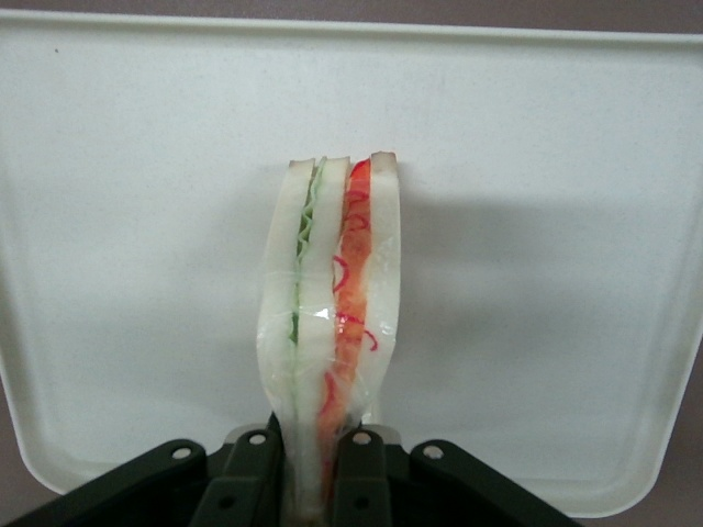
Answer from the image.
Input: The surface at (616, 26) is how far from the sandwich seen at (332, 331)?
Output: Between the sandwich seen at (332, 331) and the surface at (616, 26), the distance is 7.4 inches.
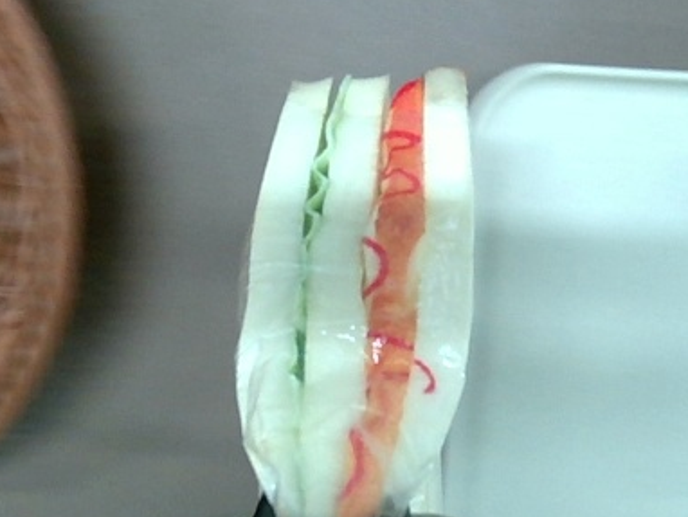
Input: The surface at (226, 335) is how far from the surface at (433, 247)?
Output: Between the surface at (433, 247) and the surface at (226, 335), the distance is 8.1 inches.
